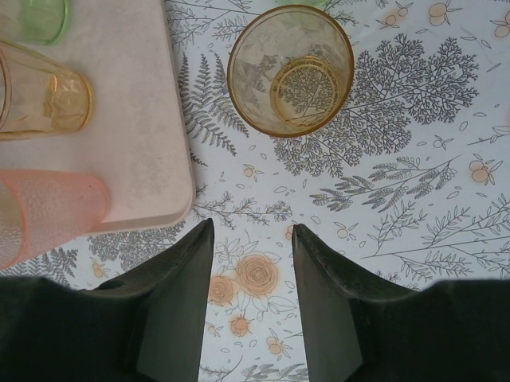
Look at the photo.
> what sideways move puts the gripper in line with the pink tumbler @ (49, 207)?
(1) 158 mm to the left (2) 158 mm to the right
(1) 158 mm to the left
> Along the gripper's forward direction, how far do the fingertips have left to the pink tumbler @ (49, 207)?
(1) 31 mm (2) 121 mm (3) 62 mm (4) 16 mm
(3) 62 mm
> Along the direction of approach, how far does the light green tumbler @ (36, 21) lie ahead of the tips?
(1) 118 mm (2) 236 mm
(2) 236 mm
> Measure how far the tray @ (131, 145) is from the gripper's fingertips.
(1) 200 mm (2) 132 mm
(1) 200 mm
